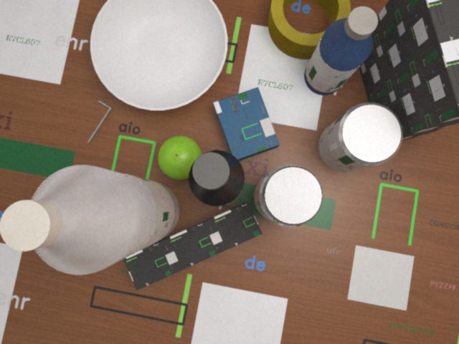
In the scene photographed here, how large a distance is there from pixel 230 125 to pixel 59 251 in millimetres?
308

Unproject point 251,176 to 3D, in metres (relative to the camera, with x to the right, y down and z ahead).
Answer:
(0.032, 0.007, 0.528)

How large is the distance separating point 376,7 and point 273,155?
271mm

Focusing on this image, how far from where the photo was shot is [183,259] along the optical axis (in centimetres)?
48.4

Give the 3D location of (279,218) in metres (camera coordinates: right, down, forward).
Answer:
(0.052, 0.049, 0.382)

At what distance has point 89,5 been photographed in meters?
0.55

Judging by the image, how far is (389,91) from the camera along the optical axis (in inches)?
18.29

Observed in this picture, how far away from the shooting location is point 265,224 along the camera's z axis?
1.713 feet

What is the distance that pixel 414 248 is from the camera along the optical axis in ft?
1.69

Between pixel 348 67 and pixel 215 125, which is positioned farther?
pixel 215 125

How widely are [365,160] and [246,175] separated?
172mm

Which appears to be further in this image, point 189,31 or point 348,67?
point 189,31

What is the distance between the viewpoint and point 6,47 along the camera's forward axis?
55.0cm

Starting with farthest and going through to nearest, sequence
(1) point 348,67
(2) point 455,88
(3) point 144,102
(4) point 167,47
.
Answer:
(4) point 167,47 → (3) point 144,102 → (1) point 348,67 → (2) point 455,88

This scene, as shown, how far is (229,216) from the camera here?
48.8 centimetres

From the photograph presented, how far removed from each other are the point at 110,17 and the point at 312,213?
38.8 cm

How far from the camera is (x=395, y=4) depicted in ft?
1.32
